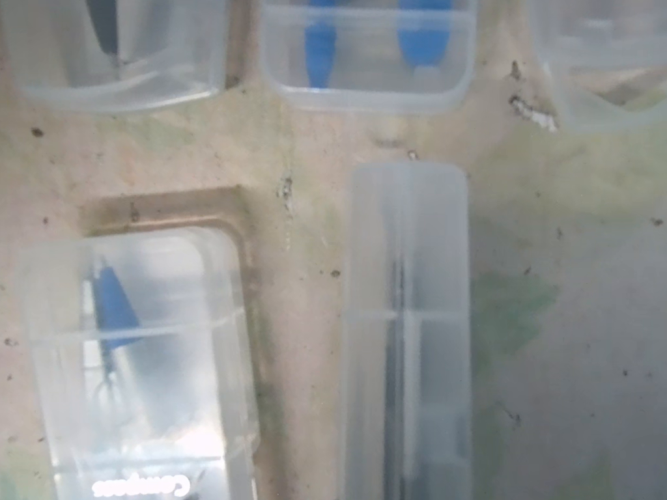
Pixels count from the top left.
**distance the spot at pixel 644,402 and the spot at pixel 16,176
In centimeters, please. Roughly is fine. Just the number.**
16

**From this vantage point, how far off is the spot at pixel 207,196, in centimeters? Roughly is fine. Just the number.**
11

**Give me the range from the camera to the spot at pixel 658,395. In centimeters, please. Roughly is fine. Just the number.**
10

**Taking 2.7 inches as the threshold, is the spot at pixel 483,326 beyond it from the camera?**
yes

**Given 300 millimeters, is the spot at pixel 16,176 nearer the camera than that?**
yes

